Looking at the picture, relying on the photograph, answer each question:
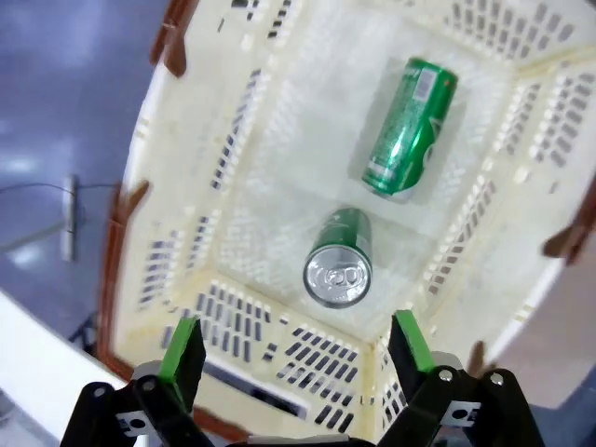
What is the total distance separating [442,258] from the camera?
324 millimetres

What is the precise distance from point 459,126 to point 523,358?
32.6 centimetres

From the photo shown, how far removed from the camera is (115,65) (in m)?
1.24

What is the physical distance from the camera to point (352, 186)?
349 millimetres

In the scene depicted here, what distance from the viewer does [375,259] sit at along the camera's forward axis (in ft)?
1.20

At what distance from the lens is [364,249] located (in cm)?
24.8

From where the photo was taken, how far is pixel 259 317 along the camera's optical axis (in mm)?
369

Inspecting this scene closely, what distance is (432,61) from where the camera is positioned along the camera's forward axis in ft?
0.96

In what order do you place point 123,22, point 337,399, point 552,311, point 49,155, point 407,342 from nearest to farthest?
point 407,342 < point 337,399 < point 552,311 < point 123,22 < point 49,155

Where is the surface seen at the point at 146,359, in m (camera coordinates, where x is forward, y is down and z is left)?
(0.244, 0.107, 0.123)

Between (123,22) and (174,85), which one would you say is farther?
(123,22)

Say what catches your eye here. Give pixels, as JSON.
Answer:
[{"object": "Shopping basket", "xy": [233, 158]}]

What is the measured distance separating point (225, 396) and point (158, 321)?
9.7 cm

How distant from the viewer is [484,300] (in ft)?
0.67

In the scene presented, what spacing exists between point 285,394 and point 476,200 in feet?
0.84

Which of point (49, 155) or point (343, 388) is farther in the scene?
point (49, 155)

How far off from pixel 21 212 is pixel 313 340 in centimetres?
211.9

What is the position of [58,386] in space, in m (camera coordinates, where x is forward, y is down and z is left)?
(0.618, 0.385, 0.586)
